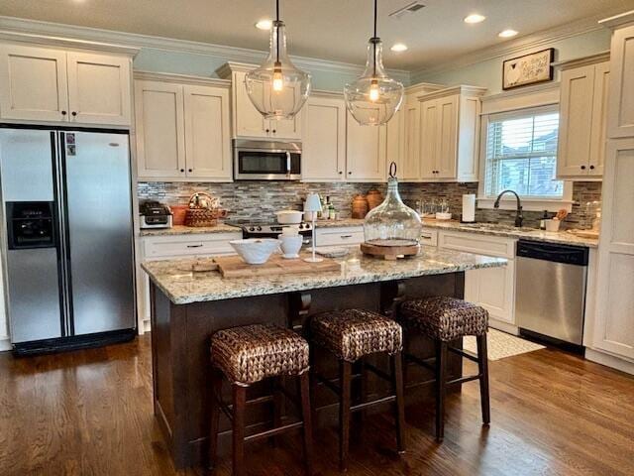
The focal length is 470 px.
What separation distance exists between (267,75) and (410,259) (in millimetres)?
1298

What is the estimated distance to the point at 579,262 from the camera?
11.8 feet

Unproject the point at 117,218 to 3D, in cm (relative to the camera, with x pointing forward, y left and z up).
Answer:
(389, 166, 16)

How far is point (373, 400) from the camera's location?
107 inches

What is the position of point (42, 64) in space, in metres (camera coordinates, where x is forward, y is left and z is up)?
(3.65, 2.14, 1.35)

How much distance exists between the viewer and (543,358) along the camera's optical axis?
3.62m

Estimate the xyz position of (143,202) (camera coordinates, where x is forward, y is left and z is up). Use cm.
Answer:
(461, 171, 35)

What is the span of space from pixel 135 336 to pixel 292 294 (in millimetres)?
2373

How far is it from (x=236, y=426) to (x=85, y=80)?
317cm

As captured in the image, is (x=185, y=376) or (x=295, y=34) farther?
(x=295, y=34)

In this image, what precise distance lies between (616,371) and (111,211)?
4.05 metres

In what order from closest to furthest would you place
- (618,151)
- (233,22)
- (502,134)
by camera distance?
(618,151), (233,22), (502,134)

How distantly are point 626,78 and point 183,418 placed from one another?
11.5ft

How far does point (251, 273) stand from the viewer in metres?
2.26

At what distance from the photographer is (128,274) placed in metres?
4.00

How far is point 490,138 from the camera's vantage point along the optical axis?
16.5 ft

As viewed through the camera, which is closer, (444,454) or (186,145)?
(444,454)

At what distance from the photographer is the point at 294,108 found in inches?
101

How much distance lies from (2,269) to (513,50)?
197 inches

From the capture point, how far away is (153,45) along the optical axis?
14.9 ft

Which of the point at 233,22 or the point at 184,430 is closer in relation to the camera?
the point at 184,430

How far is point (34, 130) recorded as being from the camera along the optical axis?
11.8 ft

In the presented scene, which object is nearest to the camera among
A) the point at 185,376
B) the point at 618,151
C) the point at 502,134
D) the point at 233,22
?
the point at 185,376
